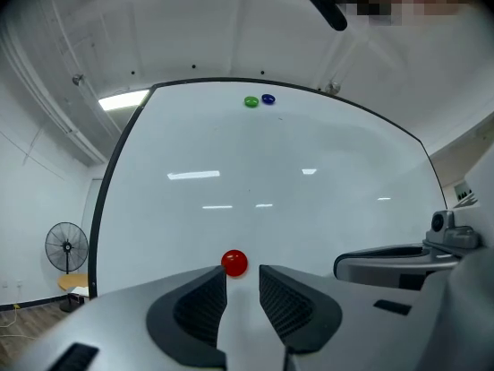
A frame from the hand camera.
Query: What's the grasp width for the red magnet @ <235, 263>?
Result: 29 mm
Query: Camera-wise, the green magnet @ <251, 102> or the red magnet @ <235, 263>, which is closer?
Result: the red magnet
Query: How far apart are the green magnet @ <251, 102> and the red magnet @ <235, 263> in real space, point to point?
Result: 277 mm
